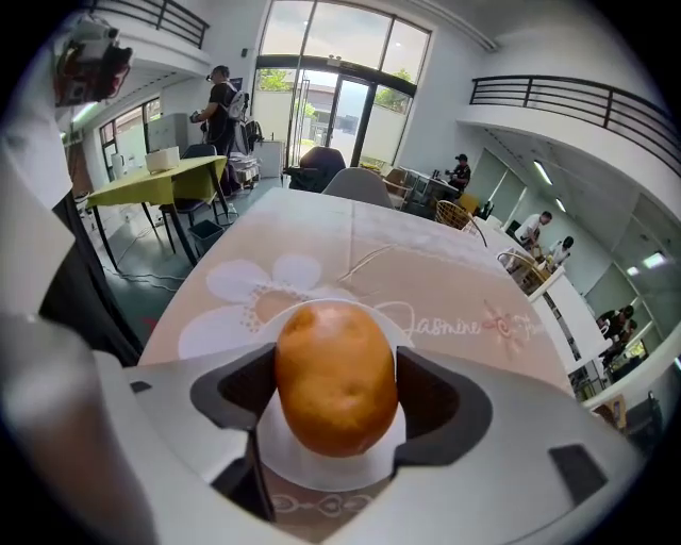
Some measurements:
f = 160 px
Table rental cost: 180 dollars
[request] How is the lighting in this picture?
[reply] The room is well lit, with bright daylight coming through the tall windows at the back.
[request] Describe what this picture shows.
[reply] A fisheye view shows a gripper around an orange fruit above a white dish on a table with a floral cloth, in a large room with several people in the background.
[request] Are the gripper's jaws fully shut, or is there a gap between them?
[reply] The jaws are partly open, with a gap between them filled by a round orange fruit.
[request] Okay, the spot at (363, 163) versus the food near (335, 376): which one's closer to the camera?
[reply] food near (335, 376)
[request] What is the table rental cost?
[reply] 180 dollars
